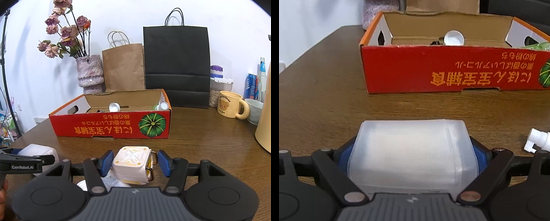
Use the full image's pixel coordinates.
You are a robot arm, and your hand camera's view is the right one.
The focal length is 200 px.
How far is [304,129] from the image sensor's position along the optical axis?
21.3cm

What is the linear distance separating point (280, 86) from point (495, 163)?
34.6 cm

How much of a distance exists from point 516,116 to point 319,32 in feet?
2.262

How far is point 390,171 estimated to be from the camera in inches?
3.95

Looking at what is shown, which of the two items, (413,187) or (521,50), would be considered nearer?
(413,187)

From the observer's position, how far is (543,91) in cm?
27.7

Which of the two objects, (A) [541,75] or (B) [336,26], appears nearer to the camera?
(A) [541,75]

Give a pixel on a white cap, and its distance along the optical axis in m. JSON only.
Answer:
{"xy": [453, 38], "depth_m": 0.378}

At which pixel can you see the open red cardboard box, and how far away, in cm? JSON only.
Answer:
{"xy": [468, 75], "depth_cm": 25.5}

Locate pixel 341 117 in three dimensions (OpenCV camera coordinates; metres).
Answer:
(-0.089, 0.010, 0.233)

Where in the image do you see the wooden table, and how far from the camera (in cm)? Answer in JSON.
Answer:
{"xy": [308, 107], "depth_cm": 24.8}

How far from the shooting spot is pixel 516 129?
0.705ft

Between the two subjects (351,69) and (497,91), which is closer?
(497,91)

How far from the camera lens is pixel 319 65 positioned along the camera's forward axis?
34.5 centimetres

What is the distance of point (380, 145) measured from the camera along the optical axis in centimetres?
11.2

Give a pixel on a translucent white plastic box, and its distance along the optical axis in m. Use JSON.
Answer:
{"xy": [411, 152], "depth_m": 0.109}

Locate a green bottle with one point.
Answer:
[544, 45]

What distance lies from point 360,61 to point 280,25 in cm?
57.4

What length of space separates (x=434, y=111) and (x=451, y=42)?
8.00 inches

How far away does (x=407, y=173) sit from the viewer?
3.93 inches

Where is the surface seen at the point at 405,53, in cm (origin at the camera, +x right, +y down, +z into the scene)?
(-1.0, -6.7, 23.0)

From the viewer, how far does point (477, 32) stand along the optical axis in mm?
437
